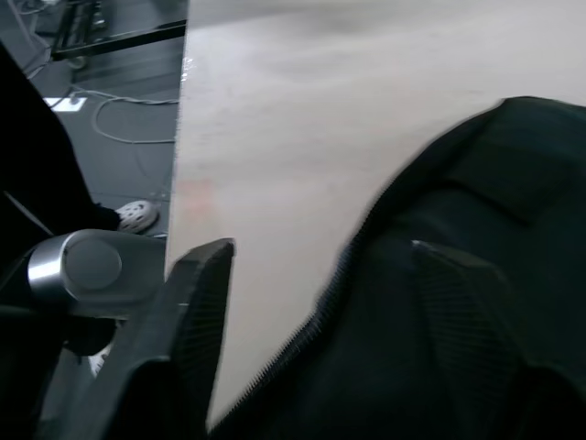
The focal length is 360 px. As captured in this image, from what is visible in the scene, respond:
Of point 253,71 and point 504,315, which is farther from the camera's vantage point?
point 253,71

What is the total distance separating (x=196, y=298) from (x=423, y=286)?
0.193 feet

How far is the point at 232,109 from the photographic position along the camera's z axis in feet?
0.893

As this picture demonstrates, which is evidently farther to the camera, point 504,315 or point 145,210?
point 145,210

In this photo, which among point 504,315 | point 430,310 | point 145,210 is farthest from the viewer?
point 145,210

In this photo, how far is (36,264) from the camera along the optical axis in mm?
369

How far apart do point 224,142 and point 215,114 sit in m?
0.035

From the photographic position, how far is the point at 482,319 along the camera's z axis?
0.220 ft

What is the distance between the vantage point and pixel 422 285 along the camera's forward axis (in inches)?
3.76

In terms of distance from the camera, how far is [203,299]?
7.3 centimetres

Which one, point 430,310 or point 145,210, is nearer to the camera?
point 430,310

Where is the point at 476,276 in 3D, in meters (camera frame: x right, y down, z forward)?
(0.039, 0.012, 0.075)

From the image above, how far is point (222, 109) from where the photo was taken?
27.3cm

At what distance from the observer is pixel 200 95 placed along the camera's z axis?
0.287 metres

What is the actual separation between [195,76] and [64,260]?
239mm

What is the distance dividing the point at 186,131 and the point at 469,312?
23.7cm

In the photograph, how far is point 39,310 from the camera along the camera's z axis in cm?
35.2

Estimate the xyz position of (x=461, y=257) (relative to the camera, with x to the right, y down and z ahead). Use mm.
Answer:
(41, 10, 86)

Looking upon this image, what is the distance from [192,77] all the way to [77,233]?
22.9cm

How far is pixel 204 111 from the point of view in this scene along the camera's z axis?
0.274m

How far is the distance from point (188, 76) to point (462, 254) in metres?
0.285

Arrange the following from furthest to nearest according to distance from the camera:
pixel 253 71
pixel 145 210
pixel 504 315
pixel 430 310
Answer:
pixel 145 210, pixel 253 71, pixel 430 310, pixel 504 315

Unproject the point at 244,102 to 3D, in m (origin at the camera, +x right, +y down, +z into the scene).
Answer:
(-0.037, -0.089, 0.276)
